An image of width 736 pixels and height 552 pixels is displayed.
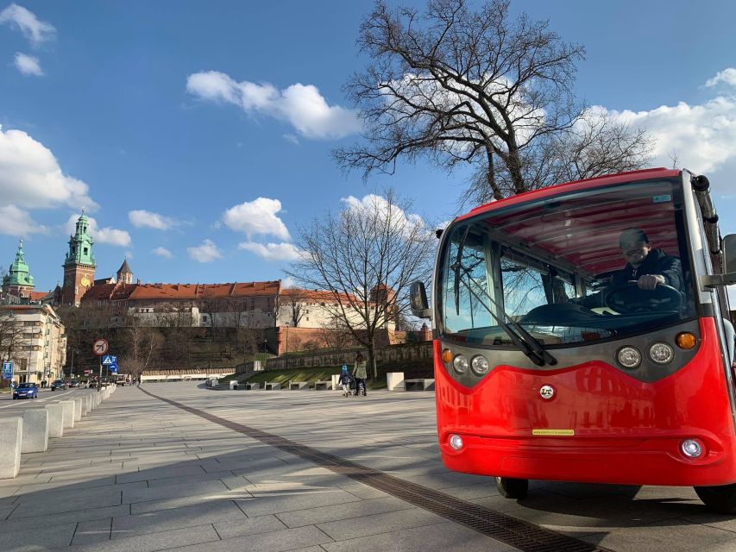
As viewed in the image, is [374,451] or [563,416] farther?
[374,451]

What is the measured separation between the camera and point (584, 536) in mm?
3910

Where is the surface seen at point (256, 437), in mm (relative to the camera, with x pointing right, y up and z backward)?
(-2159, -3138, -10414)

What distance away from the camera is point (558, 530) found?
160 inches

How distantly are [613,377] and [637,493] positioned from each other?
2153 millimetres

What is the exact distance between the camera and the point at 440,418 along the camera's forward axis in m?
4.62

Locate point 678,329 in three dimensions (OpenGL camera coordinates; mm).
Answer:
(2086, -362, -3605)

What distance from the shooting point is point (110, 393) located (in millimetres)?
41906

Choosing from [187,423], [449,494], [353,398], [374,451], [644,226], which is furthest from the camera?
[353,398]

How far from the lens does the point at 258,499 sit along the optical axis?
5344mm

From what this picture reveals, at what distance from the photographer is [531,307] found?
4.46 m

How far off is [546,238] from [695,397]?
5.92ft

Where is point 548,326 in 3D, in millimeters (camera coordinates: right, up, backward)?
(1396, -391, -4156)

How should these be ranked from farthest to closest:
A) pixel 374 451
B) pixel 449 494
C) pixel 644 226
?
pixel 374 451 → pixel 449 494 → pixel 644 226

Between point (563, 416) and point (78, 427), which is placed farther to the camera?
point (78, 427)

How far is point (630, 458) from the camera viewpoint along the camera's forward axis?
358cm

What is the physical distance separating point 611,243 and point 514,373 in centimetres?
139

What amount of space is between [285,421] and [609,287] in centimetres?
1094

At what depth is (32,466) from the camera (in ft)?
26.5

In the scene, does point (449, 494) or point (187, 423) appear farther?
point (187, 423)

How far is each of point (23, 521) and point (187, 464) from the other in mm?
2833

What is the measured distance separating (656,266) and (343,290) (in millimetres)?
29134

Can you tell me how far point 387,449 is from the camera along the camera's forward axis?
8273mm
